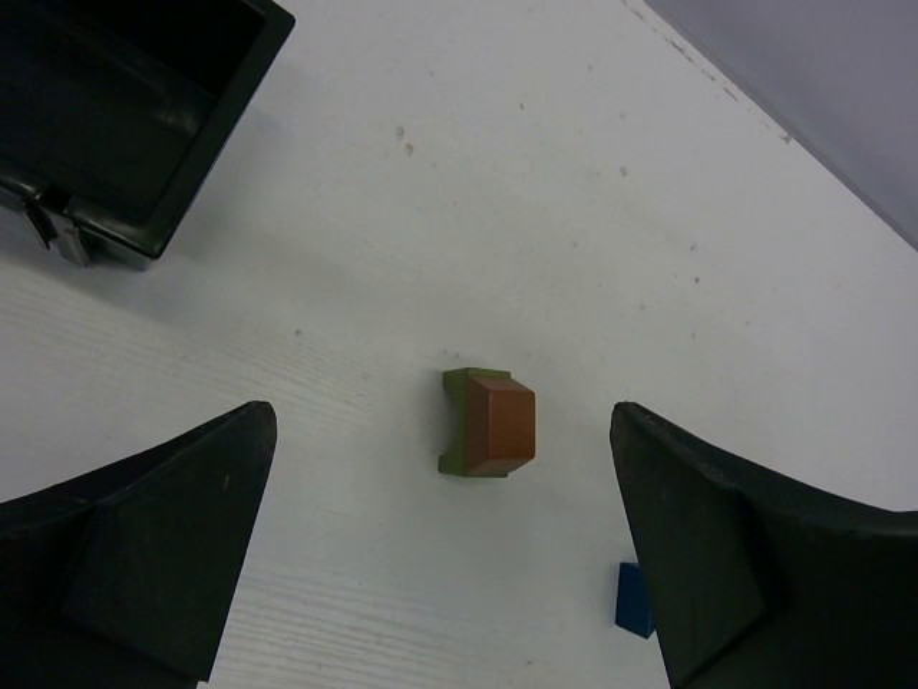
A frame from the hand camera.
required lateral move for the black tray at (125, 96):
left
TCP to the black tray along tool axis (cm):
18.7
